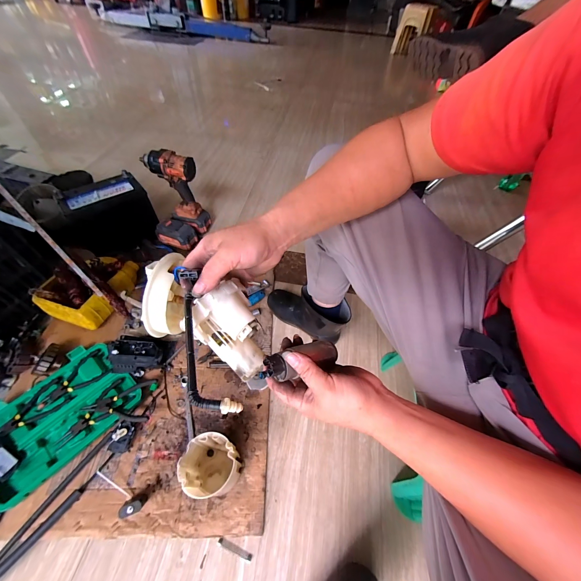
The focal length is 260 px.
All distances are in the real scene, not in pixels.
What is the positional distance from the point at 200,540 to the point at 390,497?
0.39 metres

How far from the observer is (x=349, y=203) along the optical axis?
1.093 feet

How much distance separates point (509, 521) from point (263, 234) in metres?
0.34

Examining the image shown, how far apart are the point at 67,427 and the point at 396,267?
780mm

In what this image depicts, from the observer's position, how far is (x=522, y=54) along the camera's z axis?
8.18 inches

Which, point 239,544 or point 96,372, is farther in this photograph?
point 96,372

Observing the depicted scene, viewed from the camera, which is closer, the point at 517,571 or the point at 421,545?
the point at 517,571

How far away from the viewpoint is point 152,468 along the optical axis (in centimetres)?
56.8

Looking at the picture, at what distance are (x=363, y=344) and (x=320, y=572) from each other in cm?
48.5

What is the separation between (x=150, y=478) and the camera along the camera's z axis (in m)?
0.56

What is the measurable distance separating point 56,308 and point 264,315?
0.56m

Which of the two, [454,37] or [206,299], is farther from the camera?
[454,37]

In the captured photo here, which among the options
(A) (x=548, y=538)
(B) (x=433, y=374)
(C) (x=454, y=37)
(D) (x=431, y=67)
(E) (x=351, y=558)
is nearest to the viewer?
(A) (x=548, y=538)

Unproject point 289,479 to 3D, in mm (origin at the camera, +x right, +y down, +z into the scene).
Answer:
(-2, 410, 566)

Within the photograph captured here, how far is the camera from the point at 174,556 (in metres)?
0.49

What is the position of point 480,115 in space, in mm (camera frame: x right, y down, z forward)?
(175, -161, 239)

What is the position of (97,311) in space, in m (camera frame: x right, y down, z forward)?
(-0.527, 0.058, 0.710)

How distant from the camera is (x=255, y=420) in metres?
0.62

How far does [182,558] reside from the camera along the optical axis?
49.4cm

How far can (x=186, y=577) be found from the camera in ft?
1.57

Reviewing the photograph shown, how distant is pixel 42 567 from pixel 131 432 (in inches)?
9.54

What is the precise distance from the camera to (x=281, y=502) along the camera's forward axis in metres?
0.54

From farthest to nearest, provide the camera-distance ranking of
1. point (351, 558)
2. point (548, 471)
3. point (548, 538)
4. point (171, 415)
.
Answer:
point (171, 415), point (351, 558), point (548, 471), point (548, 538)
